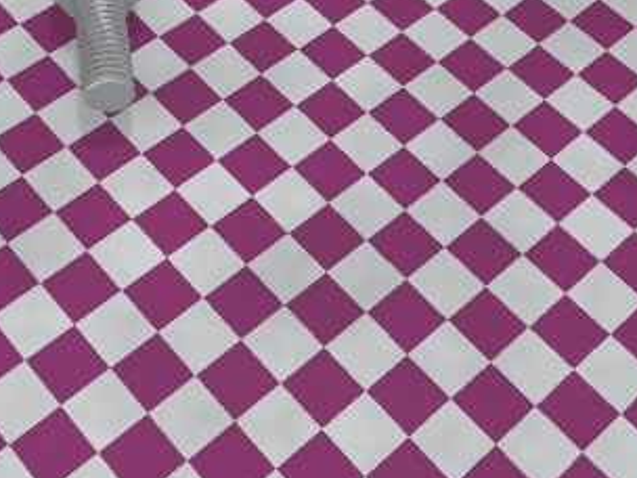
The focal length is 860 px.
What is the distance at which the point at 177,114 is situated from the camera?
0.33 m

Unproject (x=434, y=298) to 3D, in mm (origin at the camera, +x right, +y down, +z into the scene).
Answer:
(41, 21, 310)

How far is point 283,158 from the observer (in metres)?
0.33

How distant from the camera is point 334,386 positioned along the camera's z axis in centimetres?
28.9

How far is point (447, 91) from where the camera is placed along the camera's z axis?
0.35m

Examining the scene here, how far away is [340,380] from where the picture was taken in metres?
0.29

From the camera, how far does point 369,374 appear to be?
11.55 inches

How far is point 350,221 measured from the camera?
1.051 ft

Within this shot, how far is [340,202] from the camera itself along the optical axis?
1.062 ft

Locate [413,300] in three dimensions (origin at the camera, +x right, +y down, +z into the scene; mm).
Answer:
(33, 22, 309)
